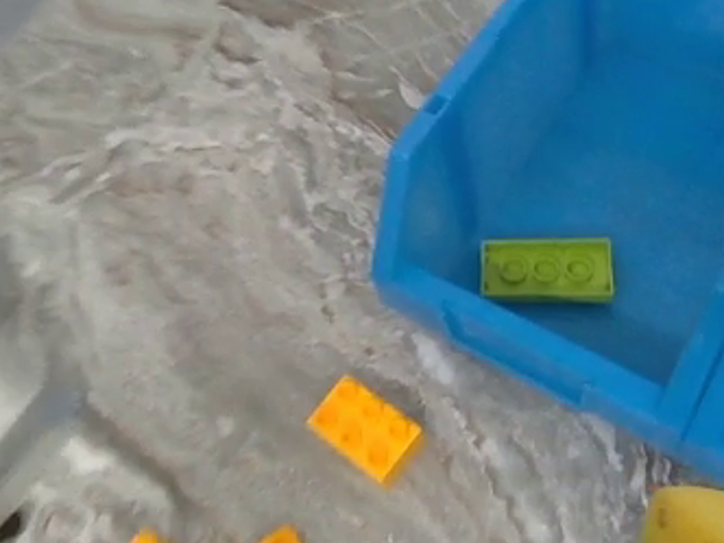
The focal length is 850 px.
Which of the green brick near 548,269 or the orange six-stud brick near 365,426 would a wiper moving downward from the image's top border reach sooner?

the green brick

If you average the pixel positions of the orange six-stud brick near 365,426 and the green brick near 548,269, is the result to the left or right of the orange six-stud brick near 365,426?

right

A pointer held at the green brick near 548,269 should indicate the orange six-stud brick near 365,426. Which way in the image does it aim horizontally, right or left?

left

